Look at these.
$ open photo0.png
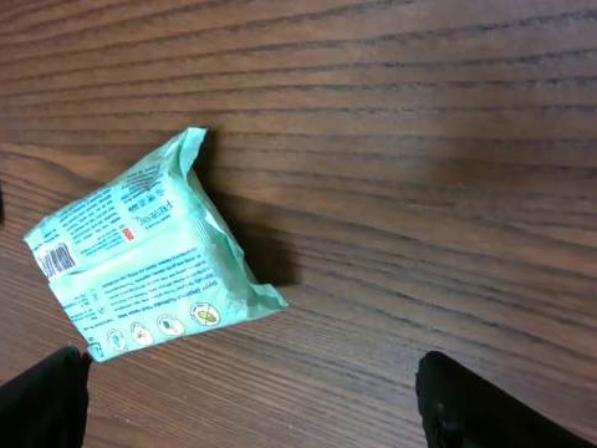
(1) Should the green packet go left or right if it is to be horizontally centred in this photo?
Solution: right
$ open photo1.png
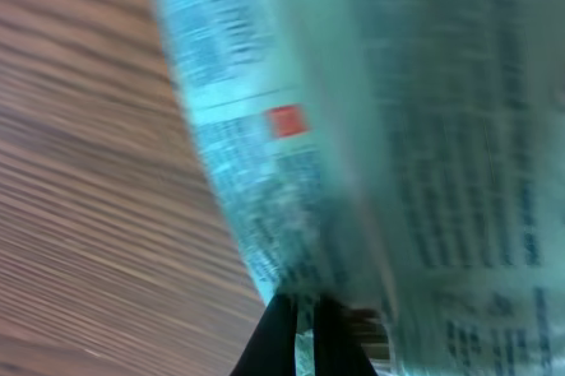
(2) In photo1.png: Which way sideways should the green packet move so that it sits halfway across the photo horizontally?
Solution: left
